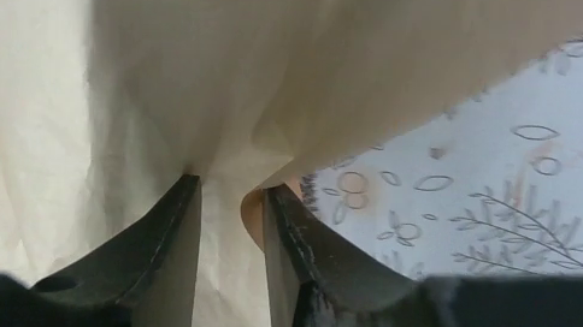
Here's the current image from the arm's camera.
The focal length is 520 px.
the paper located at (x=53, y=15) ahead of fingertips along the approach axis: 2 in.
the paper located at (x=53, y=15) left/right of gripper: Left.
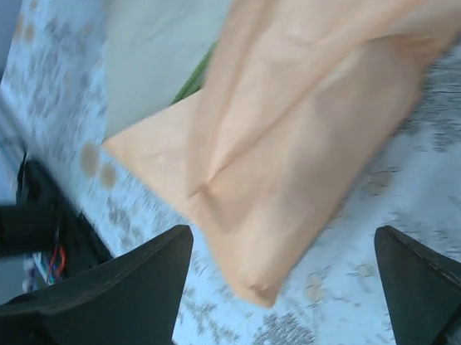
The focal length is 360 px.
the peach-orange paper located at (x=253, y=153) ahead of fingertips along the approach axis: 3 in.
the peach-orange paper located at (x=253, y=153) left/right of gripper: Left.
